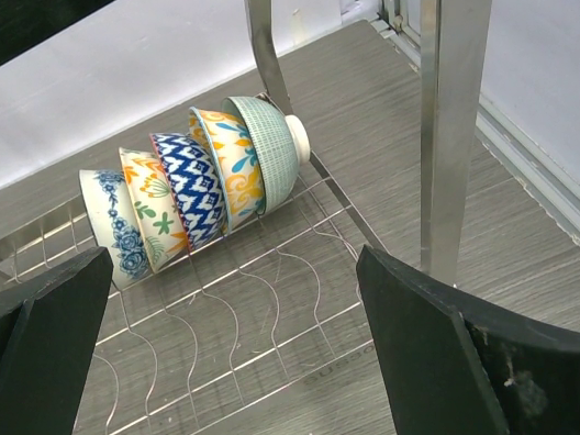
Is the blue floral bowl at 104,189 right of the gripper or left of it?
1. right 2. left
2. left
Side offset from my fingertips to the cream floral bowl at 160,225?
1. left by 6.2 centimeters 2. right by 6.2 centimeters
1. left by 6.2 centimeters
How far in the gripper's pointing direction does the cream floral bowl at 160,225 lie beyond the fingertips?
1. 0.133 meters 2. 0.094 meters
1. 0.133 meters
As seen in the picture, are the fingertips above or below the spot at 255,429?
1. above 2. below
1. above
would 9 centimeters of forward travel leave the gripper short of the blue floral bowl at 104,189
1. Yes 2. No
1. Yes
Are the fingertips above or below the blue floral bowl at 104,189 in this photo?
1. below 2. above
1. below
